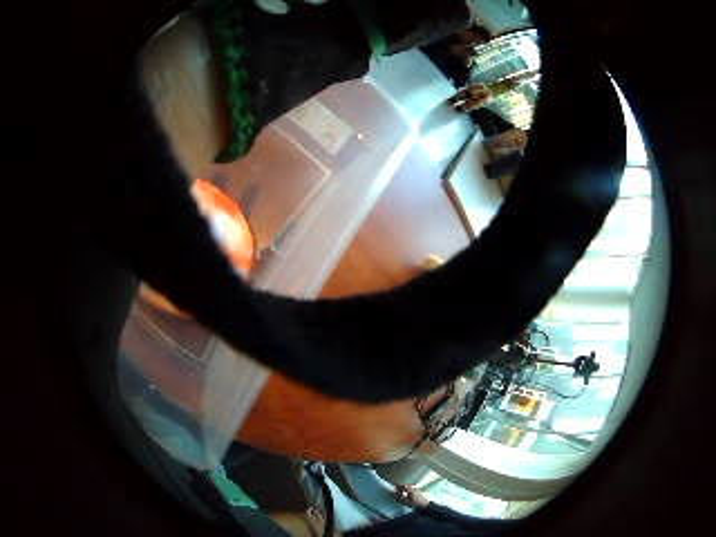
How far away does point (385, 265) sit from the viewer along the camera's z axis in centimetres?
26.0

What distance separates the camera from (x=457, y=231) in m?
0.37

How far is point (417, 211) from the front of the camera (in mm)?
308

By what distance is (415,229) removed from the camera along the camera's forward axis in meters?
0.30

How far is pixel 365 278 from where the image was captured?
0.788 ft

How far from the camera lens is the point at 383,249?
0.856 feet

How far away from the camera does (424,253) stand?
307 millimetres
